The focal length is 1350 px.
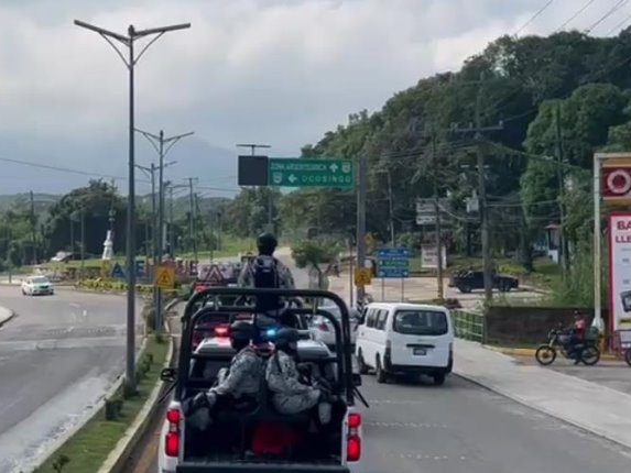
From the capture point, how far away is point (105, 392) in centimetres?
2924

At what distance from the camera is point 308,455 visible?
36.2 ft

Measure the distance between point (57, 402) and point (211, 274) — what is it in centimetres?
2447

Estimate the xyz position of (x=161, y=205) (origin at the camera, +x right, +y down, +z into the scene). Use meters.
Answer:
(-6.09, -1.24, 53.02)

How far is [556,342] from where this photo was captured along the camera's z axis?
38.3 metres

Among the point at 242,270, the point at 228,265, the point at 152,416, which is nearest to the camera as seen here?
the point at 242,270

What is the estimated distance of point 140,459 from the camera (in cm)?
1709

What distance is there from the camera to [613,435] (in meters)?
21.7

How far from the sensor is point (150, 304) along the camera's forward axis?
69.7 meters

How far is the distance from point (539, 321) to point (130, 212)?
62.9ft

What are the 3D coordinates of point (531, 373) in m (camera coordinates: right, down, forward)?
(5.53, 3.51, 34.65)

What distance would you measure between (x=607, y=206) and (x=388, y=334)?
14498mm

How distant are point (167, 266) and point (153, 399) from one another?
13.3 m

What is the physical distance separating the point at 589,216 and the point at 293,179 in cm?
2196

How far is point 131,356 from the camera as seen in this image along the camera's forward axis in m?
25.8

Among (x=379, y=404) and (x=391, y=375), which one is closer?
(x=379, y=404)

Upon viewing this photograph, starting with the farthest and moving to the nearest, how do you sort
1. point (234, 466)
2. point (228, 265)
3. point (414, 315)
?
point (228, 265)
point (414, 315)
point (234, 466)

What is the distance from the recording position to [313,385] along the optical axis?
1110 cm

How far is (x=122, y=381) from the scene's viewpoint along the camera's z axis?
27.1m

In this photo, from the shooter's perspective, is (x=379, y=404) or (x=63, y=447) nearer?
(x=63, y=447)

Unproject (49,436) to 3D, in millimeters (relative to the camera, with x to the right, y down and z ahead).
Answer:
(-4080, 3061, 20514)

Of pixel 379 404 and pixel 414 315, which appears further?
pixel 414 315

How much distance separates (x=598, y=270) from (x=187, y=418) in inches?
1200
